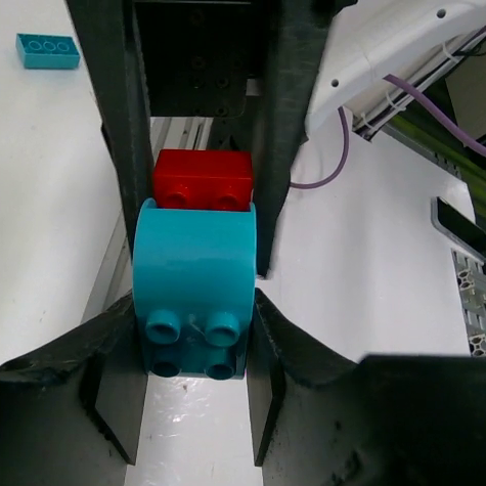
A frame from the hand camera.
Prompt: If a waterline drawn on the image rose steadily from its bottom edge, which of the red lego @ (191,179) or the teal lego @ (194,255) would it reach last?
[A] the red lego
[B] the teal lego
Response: A

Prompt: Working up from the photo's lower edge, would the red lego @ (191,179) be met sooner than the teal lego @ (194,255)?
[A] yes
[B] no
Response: B

